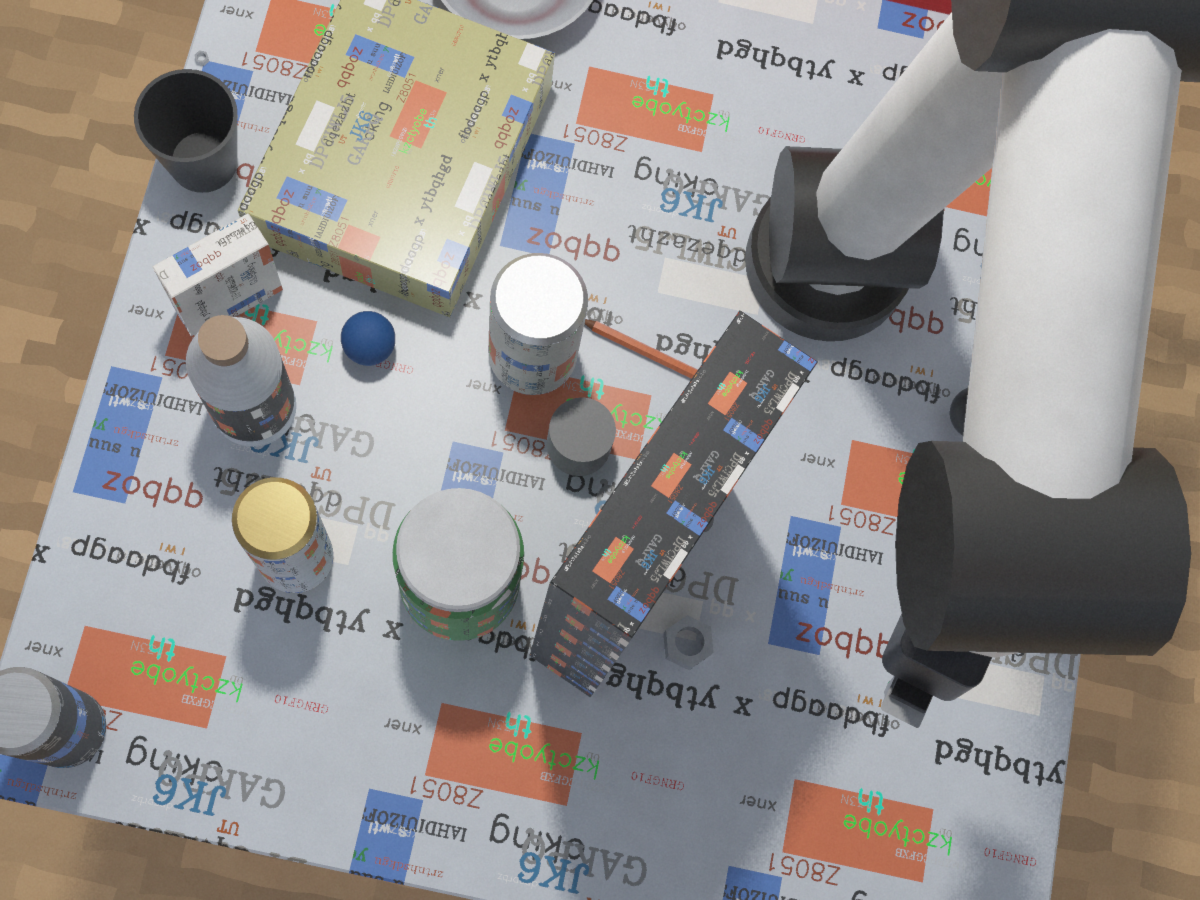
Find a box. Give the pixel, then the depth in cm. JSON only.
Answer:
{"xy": [220, 274], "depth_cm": 107.9}

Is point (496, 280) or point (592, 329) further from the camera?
point (592, 329)

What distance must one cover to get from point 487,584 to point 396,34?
43.7 cm

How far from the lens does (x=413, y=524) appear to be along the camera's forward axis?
3.291 ft

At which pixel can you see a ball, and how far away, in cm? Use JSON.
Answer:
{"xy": [368, 338], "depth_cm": 112.4}

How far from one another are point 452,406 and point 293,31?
1.074ft

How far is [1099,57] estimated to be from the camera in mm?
644

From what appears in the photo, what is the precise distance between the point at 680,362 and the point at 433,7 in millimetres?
324

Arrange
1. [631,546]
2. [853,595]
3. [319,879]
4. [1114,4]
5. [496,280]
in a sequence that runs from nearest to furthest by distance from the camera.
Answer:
1. [1114,4]
2. [631,546]
3. [496,280]
4. [853,595]
5. [319,879]

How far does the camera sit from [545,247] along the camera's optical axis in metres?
1.194

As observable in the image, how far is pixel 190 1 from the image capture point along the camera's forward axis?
2137 millimetres

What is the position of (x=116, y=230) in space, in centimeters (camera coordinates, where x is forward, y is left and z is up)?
(204.5, 62.8, 28.5)

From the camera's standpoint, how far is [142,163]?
2.071m

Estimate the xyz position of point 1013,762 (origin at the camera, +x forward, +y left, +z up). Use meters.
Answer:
(1.121, -0.294, -0.222)

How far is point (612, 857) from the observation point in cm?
108.3

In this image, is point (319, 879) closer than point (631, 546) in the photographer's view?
No

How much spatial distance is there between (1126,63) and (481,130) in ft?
1.965

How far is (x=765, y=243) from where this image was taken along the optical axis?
3.841 feet

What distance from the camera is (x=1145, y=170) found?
65.7cm
